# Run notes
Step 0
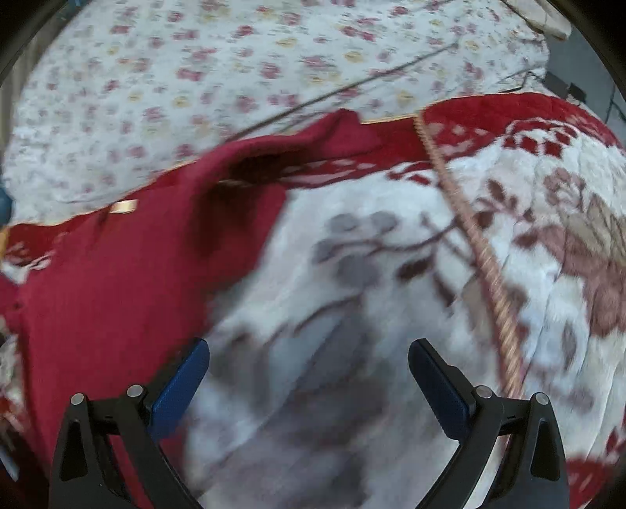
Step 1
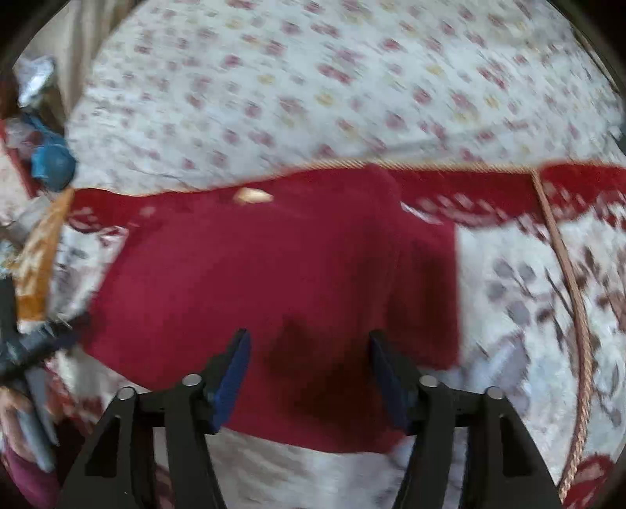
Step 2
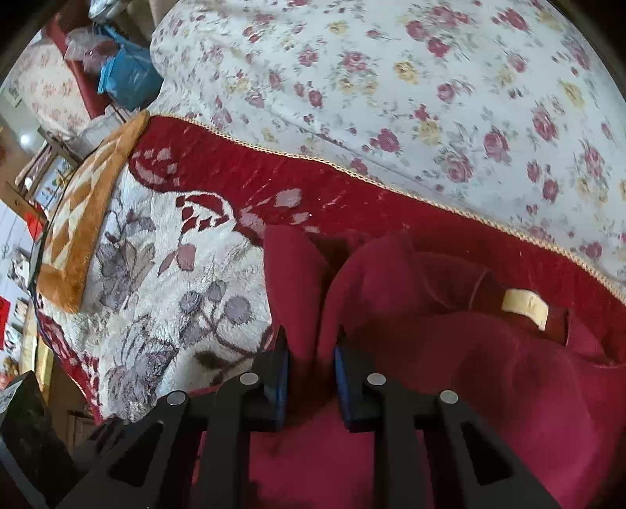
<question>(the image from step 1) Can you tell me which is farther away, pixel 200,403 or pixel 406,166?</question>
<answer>Pixel 406,166.</answer>
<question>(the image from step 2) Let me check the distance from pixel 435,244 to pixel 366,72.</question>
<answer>18.6 cm.</answer>
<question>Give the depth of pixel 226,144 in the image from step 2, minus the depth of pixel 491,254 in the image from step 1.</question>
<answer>12.6 cm.</answer>
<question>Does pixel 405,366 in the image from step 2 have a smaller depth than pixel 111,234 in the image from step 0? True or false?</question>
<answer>True.</answer>
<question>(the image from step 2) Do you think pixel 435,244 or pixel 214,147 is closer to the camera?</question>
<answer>Pixel 435,244.</answer>
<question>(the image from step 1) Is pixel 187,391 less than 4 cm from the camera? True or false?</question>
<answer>False.</answer>
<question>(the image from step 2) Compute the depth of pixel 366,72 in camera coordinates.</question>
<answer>17.6 cm.</answer>
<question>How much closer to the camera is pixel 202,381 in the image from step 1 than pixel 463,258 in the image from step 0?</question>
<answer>8.2 cm.</answer>
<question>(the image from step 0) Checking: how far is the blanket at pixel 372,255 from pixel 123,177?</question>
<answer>43.8 cm.</answer>
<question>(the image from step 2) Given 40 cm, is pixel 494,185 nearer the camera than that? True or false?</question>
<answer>True.</answer>
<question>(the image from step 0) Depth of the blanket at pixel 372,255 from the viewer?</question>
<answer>16.4 cm.</answer>
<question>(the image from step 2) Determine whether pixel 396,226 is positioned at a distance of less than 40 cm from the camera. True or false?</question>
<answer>True.</answer>
